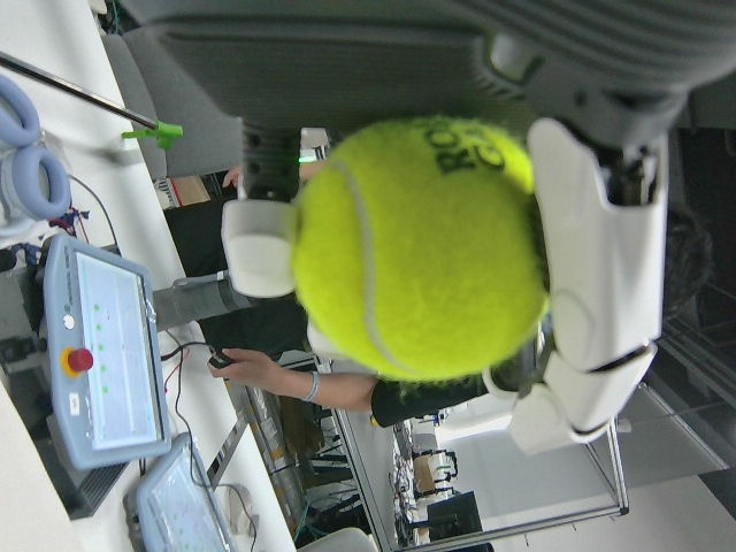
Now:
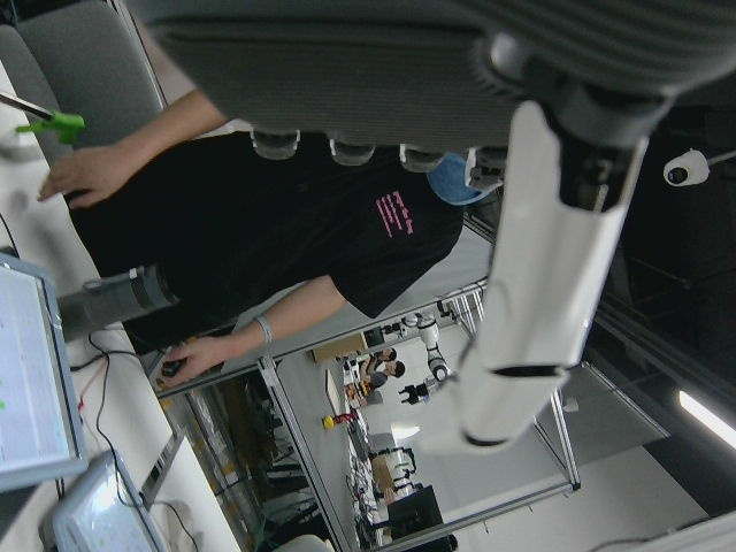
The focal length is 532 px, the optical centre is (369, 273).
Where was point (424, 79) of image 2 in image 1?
on the gripper
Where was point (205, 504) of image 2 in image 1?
[262, 489]
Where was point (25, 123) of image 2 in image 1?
[130, 130]
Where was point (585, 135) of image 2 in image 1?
on the gripper
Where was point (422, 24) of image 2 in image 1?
on the gripper
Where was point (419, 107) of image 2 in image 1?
on the gripper
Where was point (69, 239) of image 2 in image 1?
[161, 236]
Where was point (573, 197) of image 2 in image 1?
on the gripper
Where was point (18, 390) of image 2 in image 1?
[119, 377]
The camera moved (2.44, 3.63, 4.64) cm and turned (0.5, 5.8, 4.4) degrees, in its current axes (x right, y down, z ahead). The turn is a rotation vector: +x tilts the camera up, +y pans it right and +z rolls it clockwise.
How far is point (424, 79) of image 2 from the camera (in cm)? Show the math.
Match in image 1: it moves with the camera, so can't triangulate
Depth ≈ 9.1 cm
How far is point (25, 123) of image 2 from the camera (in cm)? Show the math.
Match in image 1: (130, 130)
Lens distortion: small
With the camera's turn undone = (130, 130) rotated by (-0.5, -5.8, -4.4) degrees = (52, 149)
Disparity in x = 52 − 25 = 27 px
Pixels from centre = 52 − 369 = -317 px
Depth = (focal length × move right − pixels from centre × move ahead) ÷ disparity = (532 × 2.44 − (-317) × 4.64) ÷ 27 = (1298.08 − (-1470.88)) ÷ 27 = 2768.96 ÷ 27 = 102.6 cm
